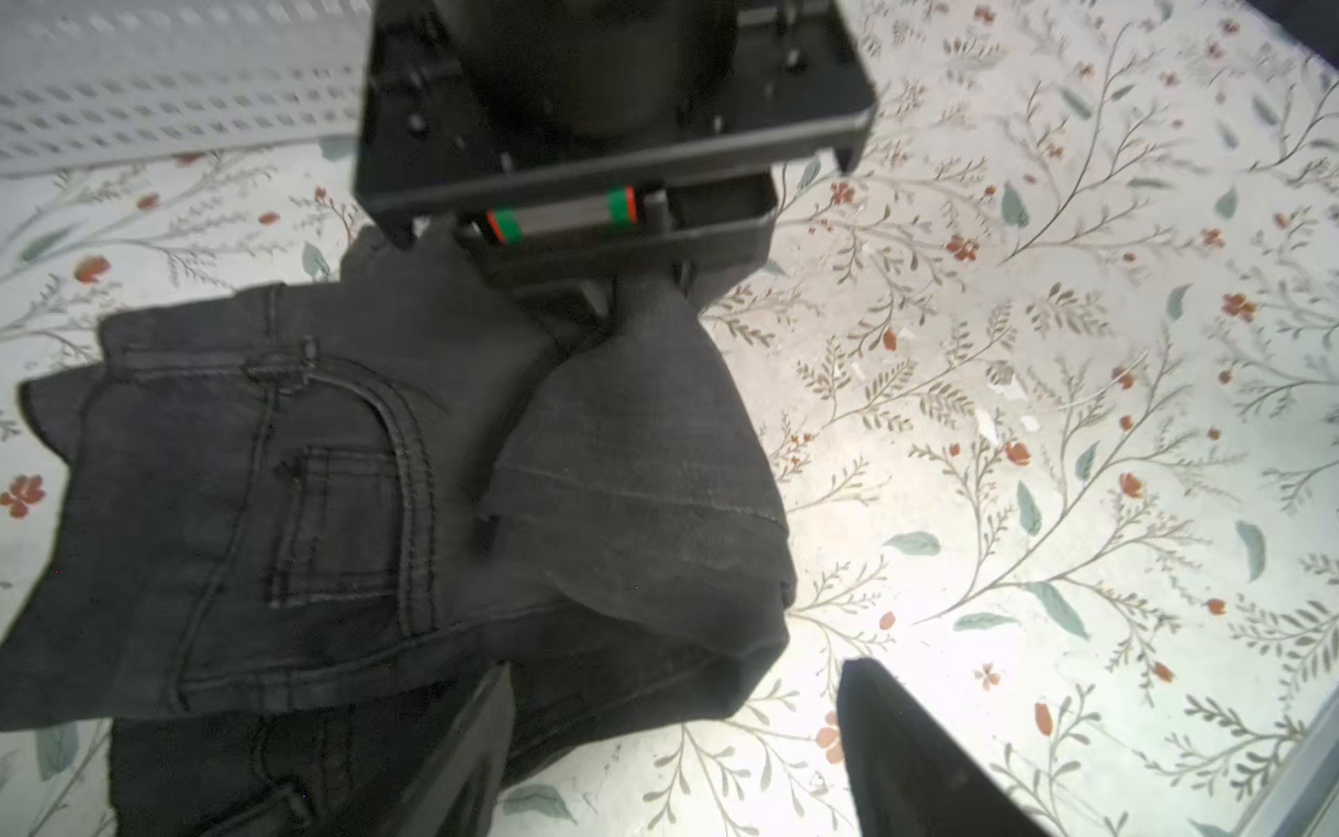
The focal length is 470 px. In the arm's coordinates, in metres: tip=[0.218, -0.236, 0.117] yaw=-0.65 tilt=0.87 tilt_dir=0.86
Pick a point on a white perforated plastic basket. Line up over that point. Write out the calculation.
White perforated plastic basket: pixel (127, 79)
Where the gripper would land: (651, 654)
Gap right in the picture ≈ -0.241 m
Gap up in the picture ≈ 0.224 m
Picture right, in the arm's axes = (cos(yaw), sin(yaw)) = (cos(-0.65), sin(-0.65)) = (0.796, -0.605)
Picture up, in the arm's axes = (-sin(yaw), cos(yaw)) = (0.605, 0.796)
Move = gap right * picture right + gap up * picture up = -0.241 * (0.796, -0.605) + 0.224 * (0.605, 0.796) = (-0.056, 0.324) m
Goal = tip + move = (0.218, -0.236) + (-0.056, 0.324) = (0.162, 0.088) m
Length of the move = sqrt((-0.056)^2 + 0.324^2) = 0.329 m
Lined up before moving (within 0.02 m)? 0.329 >= 0.02, so no
